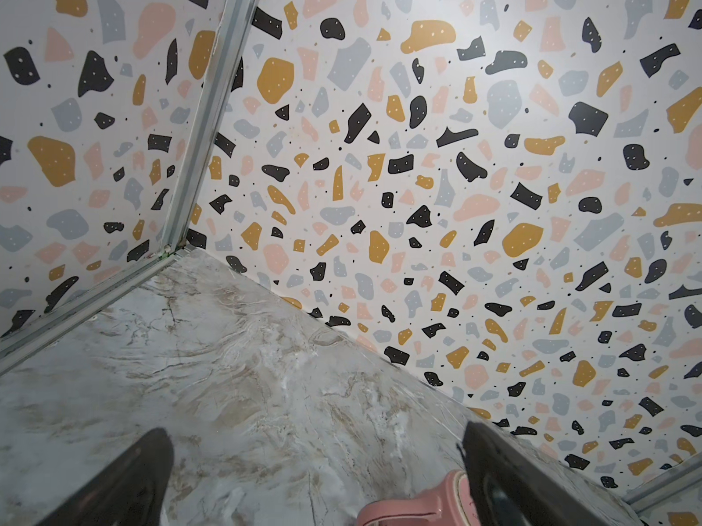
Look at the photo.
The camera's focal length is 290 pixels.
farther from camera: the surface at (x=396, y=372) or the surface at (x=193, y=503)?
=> That's the surface at (x=396, y=372).
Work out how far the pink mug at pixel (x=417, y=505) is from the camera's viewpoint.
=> It's roughly 29 centimetres from the lens.
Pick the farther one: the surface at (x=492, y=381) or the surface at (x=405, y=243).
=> The more distant is the surface at (x=492, y=381).
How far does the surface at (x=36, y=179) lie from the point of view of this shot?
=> 27 centimetres.
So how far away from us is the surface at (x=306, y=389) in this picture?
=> Looks like 44 centimetres.
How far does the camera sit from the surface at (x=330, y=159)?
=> Roughly 53 centimetres.
